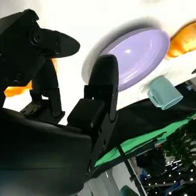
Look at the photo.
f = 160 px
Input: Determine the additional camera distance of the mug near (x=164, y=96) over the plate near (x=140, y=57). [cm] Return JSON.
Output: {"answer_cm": 13.3}
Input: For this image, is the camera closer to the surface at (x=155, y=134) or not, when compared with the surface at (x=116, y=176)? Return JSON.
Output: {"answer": true}
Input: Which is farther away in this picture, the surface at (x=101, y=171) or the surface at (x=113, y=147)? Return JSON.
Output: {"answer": "surface at (x=101, y=171)"}
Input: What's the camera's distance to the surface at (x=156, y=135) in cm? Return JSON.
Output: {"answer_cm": 113.1}
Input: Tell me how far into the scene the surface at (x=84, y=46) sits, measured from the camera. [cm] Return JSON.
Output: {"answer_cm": 27.0}
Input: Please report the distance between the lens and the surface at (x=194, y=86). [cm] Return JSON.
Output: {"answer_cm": 112.7}
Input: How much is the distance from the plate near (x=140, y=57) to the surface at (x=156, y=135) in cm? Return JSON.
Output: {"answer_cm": 89.8}
